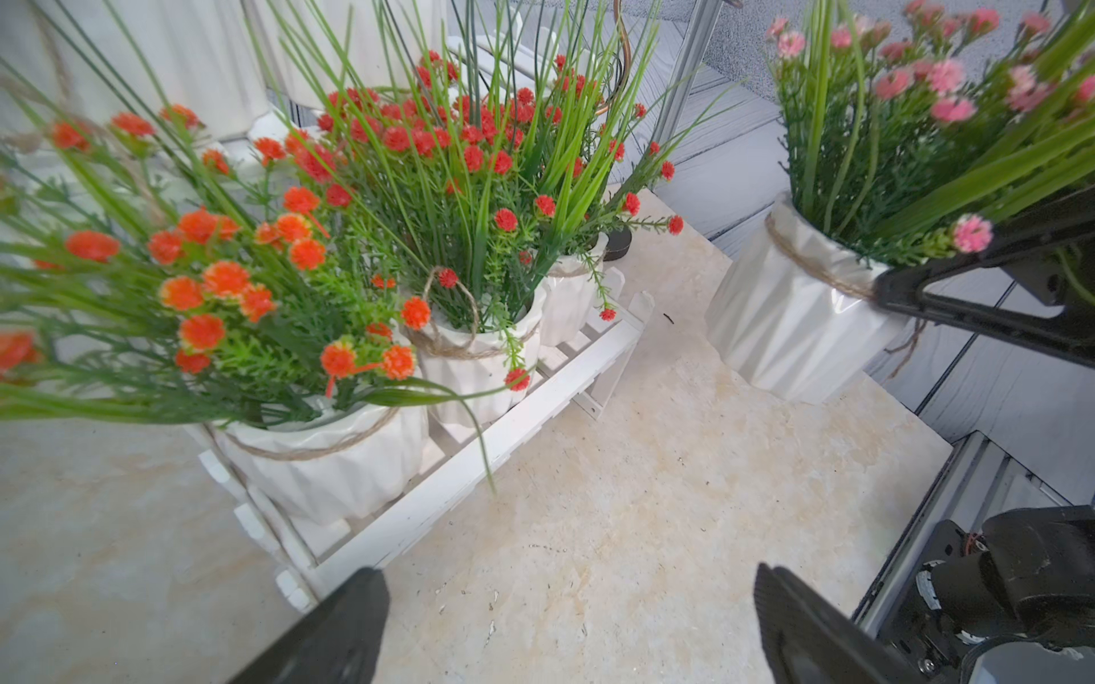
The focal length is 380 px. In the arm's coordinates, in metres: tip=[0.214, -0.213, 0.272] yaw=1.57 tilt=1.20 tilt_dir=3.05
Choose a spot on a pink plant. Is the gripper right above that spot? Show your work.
Pink plant: pixel (952, 110)
Where the gripper would land: (482, 668)
Offset right in the picture ≈ 0.142 m
Offset up in the picture ≈ 0.144 m
Picture right, in the arm's axes = (cos(yaw), sin(yaw)) = (cos(1.57), sin(1.57)) = (0.001, 1.000)
Picture up, in the arm's axes = (-sin(yaw), cos(yaw)) = (-1.000, 0.001)
Move = offset right × picture right + offset up × picture up = 0.142 × (0.001, 1.000) + 0.144 × (-1.000, 0.001) = (-0.144, 0.142) m
Target = tip + move = (0.214, -0.213) + (-0.144, 0.142) = (0.070, -0.071) m
Distance to move = √((-0.144)² + 0.142²) = 0.202 m
Lined up (within 0.02 m)? 0.202 ≥ 0.02, so no
